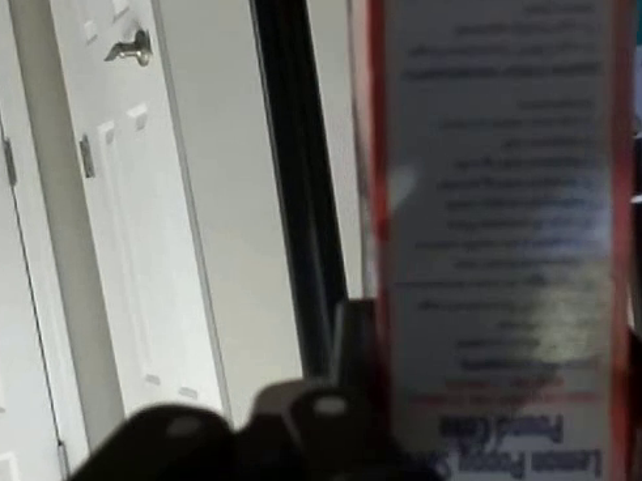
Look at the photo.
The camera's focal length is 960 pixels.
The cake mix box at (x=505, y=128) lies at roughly 0.4 ft from the camera.
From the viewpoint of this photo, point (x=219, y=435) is 0.4 ft away.
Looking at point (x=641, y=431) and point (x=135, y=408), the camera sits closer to point (x=641, y=431).
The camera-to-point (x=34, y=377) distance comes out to 7.6 ft.
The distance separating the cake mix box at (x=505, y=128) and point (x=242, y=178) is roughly 4.7 ft.
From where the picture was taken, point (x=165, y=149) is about 5.8 ft away.
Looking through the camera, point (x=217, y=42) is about 5.1 ft away.
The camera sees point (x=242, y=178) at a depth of 5.1 ft.
